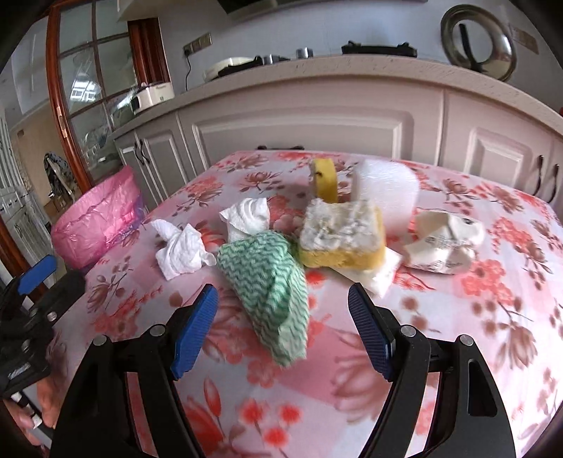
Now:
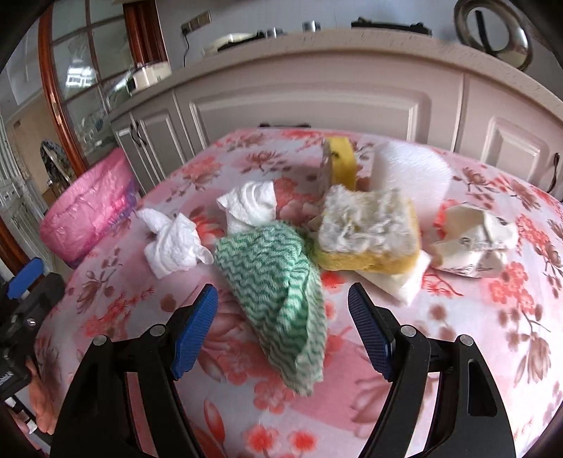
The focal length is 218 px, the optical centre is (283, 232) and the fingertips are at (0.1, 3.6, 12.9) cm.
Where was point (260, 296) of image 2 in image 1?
[253, 285]
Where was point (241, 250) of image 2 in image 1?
[239, 253]
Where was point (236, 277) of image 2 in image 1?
[235, 273]
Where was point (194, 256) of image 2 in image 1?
[200, 259]
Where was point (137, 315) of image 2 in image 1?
[146, 311]
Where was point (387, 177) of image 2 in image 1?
[361, 190]
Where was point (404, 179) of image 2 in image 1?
[375, 191]
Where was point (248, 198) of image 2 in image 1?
[246, 212]
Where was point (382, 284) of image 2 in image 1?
[357, 279]
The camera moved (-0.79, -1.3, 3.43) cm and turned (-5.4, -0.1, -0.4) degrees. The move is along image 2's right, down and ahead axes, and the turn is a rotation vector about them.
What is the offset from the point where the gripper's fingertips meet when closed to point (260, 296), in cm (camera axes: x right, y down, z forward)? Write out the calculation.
Match in image 1: (253, 285)
Lens distortion: small
With the camera's turn undone = (253, 285) rotated by (5.4, 0.1, 0.4) degrees = (254, 263)
Parallax in y = 263 − 296 = -33 px
Pixels from centre = 263 − 232 = 31 px
Depth = (focal length × move down − pixels from centre × move ahead) / parallax = (218 × (-1.3) − 31 × 3.43) / (-33) = (-283.4 − 106.33) / (-33) = -389.73 / (-33) = 11.8 cm
Right of the camera = (x − centre x) × depth / focal length = (260 − 283) × 11.8 / 218 = -1.2 cm
Down from the camera = (y − centre y) × depth / focal length = (296 − 232) × 11.8 / 218 = 3.5 cm
From the fingertips = (right, down, depth) − fingertips = (-1.2, 3.5, 11.8) − (0.1, 3.6, 12.9) = (-1.3, -0.1, -1.1) cm
If I closed now, would that point be between the fingertips? yes
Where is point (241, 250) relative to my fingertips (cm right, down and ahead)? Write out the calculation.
Match in image 1: (239, 253)
Lens distortion: small
With the camera's turn undone = (239, 253) rotated by (5.4, 0.1, 0.4) degrees = (240, 232)
Parallax in y = 232 − 250 = -18 px
Pixels from centre = 232 − 232 = 0 px
Depth = (focal length × move down − pixels from centre × move ahead) / parallax = (218 × (-1.3) − 0 × 3.43) / (-18) = (-283.4 − 0) / (-18) = -283.4 / (-18) = 15.7 cm
Right of the camera = (x − centre x) × depth / focal length = (241 − 283) × 15.7 / 218 = -3.0 cm
Down from the camera = (y − centre y) × depth / focal length = (250 − 232) × 15.7 / 218 = 1.3 cm
From the fingertips = (right, down, depth) − fingertips = (-3.0, 1.3, 15.7) − (0.1, 3.6, 12.9) = (-3.1, -2.3, 2.8) cm
If I closed now, would that point be between the fingertips? no
